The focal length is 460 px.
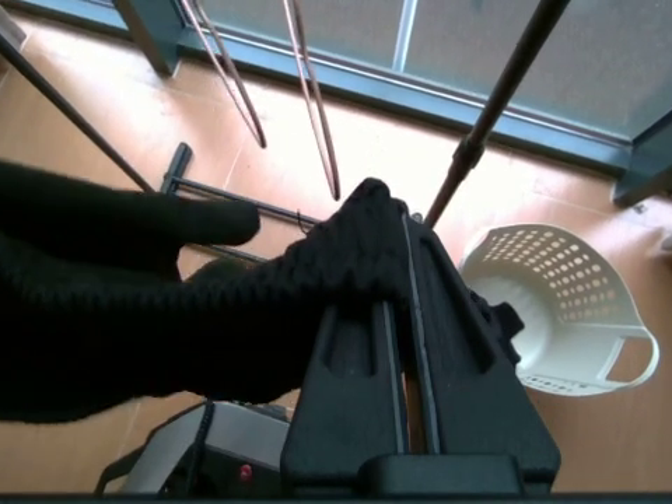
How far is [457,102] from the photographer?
1.37 metres

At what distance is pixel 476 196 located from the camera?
1.37 m

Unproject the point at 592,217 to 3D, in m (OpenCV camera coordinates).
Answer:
(0.788, -0.105, 1.353)

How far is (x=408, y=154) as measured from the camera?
1.40 metres

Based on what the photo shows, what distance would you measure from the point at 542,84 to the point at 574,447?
1000 mm

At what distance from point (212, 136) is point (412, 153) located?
62.7 cm

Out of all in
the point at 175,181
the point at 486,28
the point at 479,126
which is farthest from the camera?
the point at 175,181

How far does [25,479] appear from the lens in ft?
3.99

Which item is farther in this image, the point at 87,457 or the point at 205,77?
the point at 205,77

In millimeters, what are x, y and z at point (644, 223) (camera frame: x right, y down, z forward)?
(948, -88, 1345)

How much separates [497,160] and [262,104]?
0.76 m

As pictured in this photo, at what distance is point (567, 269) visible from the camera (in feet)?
3.70

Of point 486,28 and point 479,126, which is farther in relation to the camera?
point 486,28

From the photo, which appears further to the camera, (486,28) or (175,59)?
(175,59)

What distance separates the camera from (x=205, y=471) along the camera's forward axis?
98.6 cm

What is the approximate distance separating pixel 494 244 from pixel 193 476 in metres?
0.86

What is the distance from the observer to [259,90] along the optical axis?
1.47 meters

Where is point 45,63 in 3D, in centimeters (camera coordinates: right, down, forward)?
(-94.3, -61.3, 151.2)

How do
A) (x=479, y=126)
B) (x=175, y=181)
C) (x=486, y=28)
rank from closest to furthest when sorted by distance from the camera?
1. (x=479, y=126)
2. (x=486, y=28)
3. (x=175, y=181)

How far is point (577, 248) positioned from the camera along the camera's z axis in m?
1.05

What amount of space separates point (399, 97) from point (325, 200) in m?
0.39

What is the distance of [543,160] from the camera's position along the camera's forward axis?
139.5 cm

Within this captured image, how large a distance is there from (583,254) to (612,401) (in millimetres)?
491
